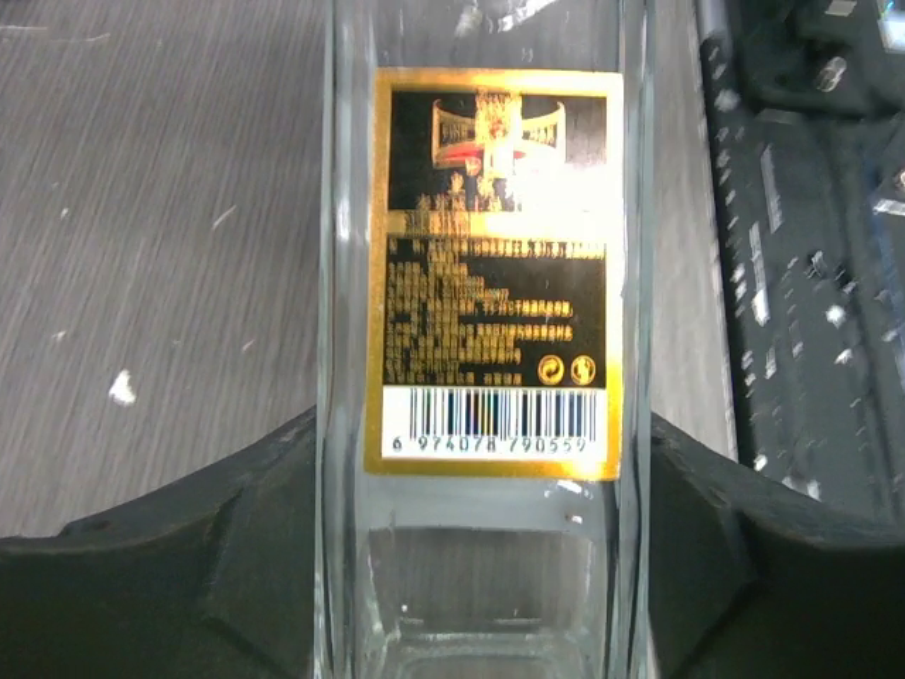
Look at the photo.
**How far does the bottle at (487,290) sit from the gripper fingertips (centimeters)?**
It measures 5.0 centimeters.

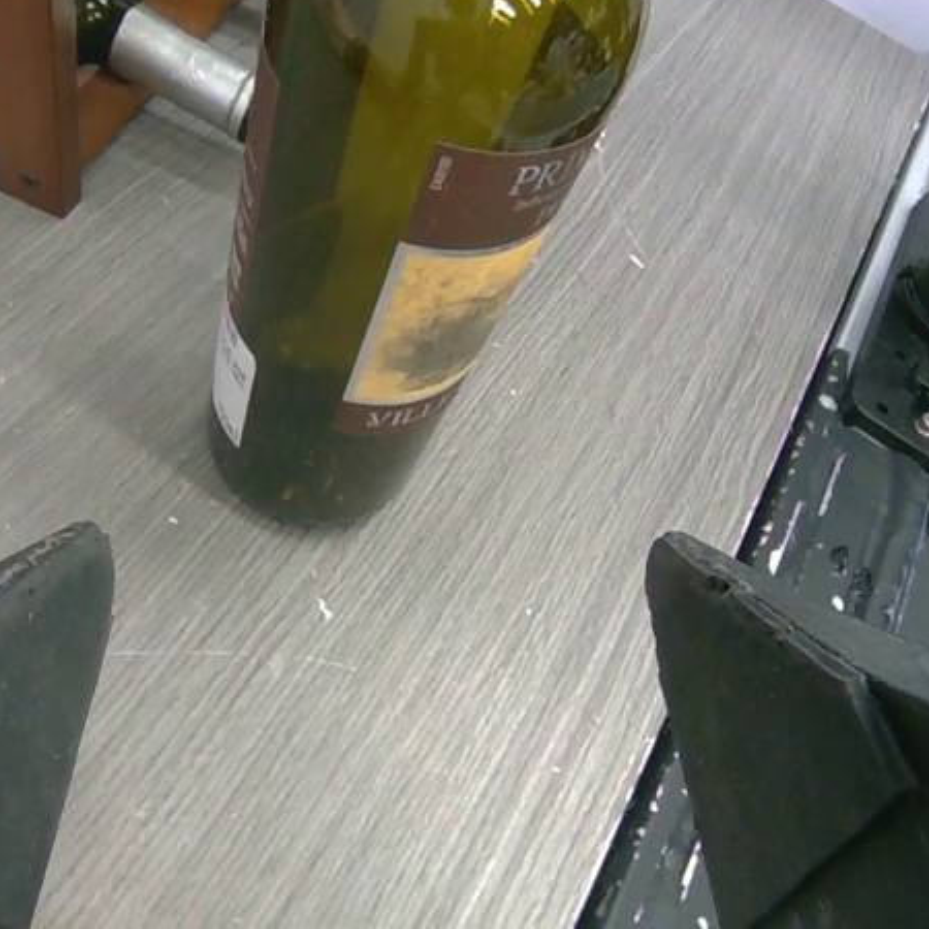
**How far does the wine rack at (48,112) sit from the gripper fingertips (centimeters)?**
It measures 23.6 centimeters.

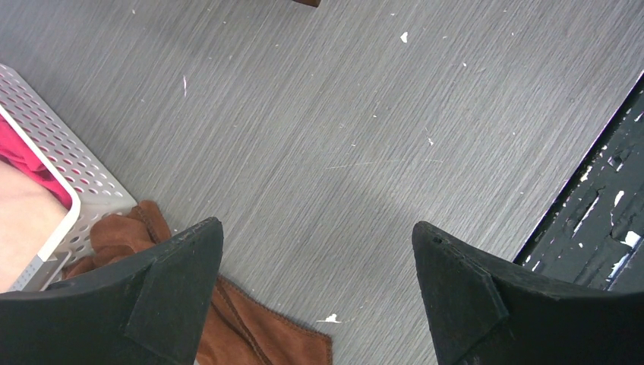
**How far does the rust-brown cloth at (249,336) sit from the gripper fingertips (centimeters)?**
It measures 21.0 centimeters.

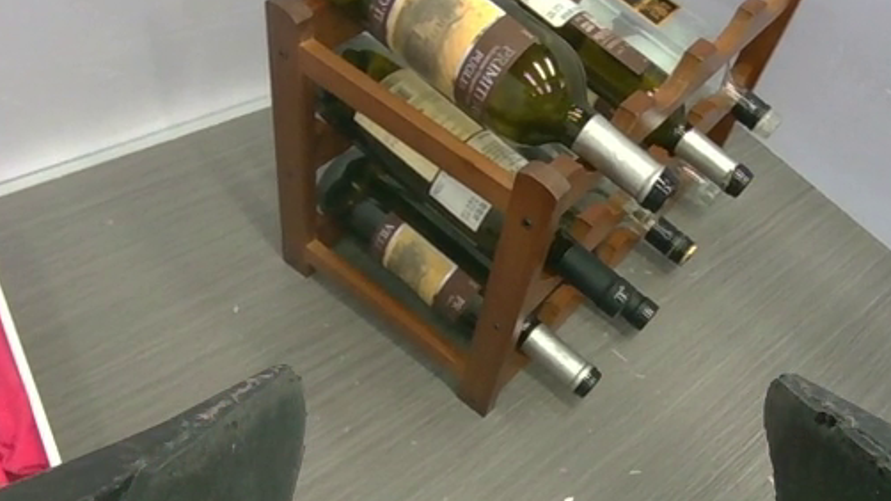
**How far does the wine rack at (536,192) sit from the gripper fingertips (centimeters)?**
It measures 29.7 centimeters.

